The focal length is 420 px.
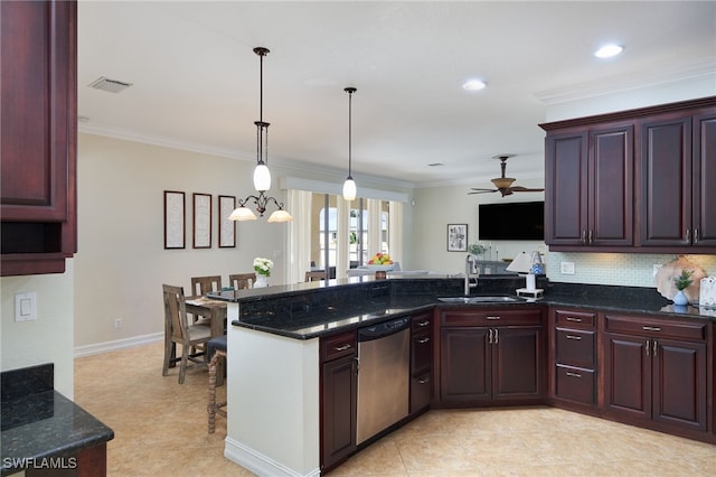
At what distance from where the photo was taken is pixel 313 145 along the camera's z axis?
612 centimetres

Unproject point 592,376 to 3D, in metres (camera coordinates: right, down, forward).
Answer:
(1.87, 1.10, 3.37)

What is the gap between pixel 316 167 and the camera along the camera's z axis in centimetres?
773

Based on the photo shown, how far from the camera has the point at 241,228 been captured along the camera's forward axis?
6586 mm

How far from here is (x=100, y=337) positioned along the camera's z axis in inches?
205

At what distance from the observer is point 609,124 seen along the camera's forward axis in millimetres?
3564

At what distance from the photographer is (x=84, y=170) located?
5.02m

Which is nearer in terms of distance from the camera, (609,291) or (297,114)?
(609,291)

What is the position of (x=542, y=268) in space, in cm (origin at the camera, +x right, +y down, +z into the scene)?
(179, 29, 411)

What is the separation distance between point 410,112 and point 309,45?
1.86m

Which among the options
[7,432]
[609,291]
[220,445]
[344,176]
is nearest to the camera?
[7,432]

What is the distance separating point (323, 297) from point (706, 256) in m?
3.05

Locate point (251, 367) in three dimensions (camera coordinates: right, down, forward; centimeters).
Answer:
(-67, 81, 264)

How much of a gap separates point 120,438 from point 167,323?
1.56 metres

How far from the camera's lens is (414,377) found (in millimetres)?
3266

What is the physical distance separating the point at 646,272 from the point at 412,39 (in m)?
2.78

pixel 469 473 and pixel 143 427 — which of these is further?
pixel 143 427

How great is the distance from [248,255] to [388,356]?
424 centimetres

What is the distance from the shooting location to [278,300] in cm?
292

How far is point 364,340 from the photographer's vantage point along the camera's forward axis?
9.10 ft

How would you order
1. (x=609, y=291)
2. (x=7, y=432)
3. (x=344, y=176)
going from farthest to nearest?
(x=344, y=176) → (x=609, y=291) → (x=7, y=432)

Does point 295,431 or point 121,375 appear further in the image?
point 121,375

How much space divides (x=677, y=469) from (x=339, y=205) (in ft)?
21.8
